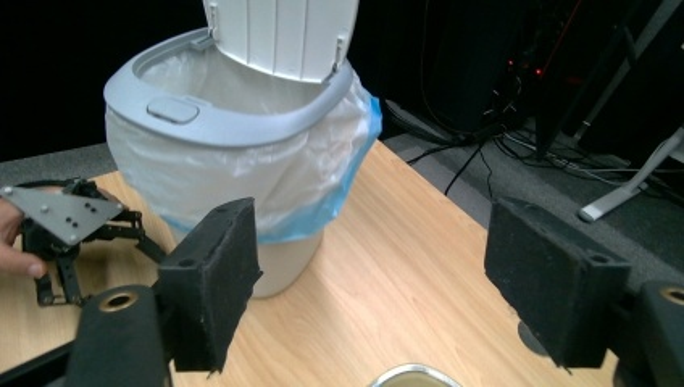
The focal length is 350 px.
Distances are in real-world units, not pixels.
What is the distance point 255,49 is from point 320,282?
287 mm

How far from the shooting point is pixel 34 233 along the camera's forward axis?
0.35 metres

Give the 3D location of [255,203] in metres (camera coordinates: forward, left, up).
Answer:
(0.287, 0.070, -0.009)

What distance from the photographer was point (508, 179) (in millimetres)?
1719

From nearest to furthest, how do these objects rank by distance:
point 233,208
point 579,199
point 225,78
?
point 233,208
point 225,78
point 579,199

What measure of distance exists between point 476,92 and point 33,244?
1.77 m

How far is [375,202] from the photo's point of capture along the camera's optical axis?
1.856 ft

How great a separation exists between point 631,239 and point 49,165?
2.33 metres

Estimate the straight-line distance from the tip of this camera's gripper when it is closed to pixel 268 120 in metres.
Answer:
0.17

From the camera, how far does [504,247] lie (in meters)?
0.09

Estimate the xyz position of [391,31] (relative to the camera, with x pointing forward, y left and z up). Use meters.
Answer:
(1.540, -0.220, 0.713)

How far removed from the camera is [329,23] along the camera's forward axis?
325 mm

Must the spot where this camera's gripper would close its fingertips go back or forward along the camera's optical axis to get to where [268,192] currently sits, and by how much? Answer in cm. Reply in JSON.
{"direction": "forward", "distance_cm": 17.0}

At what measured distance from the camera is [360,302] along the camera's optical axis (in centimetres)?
43.7

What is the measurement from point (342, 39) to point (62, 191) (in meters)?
0.31

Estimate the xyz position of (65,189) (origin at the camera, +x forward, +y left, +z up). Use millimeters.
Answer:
(345, 274, 4)

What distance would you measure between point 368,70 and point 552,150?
1135 mm

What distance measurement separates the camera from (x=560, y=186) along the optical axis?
172.5 centimetres

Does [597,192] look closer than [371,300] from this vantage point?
No

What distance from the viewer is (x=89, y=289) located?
16.28 inches

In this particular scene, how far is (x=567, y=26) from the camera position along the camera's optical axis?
1.75 metres

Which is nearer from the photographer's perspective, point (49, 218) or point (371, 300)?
point (49, 218)

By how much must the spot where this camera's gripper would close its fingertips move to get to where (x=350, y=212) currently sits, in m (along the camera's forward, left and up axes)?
(0.432, -0.006, -0.023)

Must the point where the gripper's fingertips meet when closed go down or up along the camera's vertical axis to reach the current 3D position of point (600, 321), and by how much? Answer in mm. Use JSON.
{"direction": "down", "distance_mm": 18}

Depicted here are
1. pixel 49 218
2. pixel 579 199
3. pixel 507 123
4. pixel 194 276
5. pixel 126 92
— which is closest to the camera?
pixel 194 276

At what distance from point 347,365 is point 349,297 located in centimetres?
8.1

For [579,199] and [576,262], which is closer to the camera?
[576,262]
